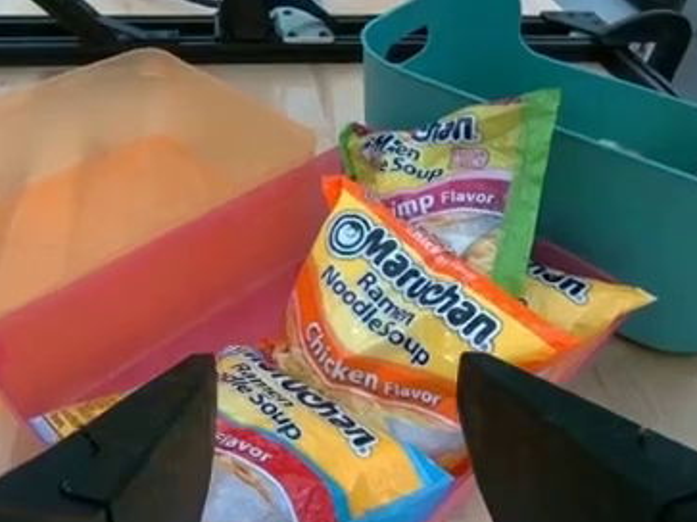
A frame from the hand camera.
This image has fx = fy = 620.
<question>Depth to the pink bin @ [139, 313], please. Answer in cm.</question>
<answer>31.3</answer>
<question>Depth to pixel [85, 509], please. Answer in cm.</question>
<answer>5.3</answer>
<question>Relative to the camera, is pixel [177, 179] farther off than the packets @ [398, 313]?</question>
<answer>yes</answer>
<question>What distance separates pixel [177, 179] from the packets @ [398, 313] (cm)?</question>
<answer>25.3</answer>
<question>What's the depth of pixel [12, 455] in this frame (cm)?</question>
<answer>27.8</answer>
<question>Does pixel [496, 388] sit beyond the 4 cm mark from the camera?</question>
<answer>yes</answer>
